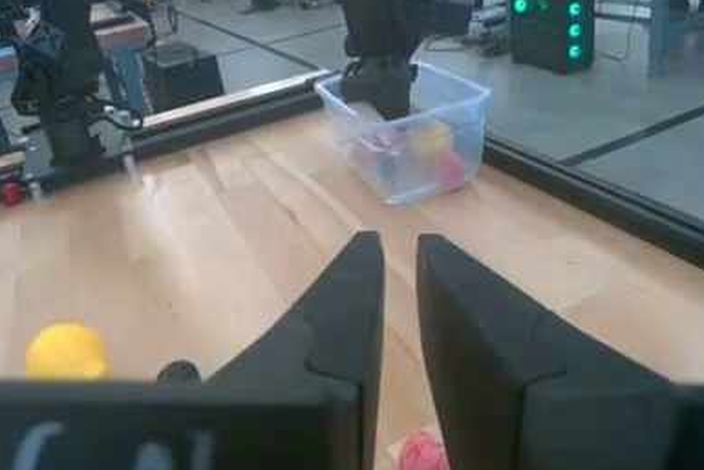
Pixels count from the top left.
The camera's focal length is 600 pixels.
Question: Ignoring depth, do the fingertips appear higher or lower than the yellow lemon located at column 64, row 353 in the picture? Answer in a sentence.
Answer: In the picture, the fingertips appear higher than the yellow lemon located at column 64, row 353.

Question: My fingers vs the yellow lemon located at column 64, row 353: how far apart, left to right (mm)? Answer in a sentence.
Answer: To line the gripper up with the yellow lemon located at column 64, row 353, it needs to move 189mm to the left.

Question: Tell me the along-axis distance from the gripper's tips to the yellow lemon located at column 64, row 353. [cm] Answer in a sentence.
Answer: The remaining forward travel before the fingers are even with the yellow lemon located at column 64, row 353 is 20.6cm.

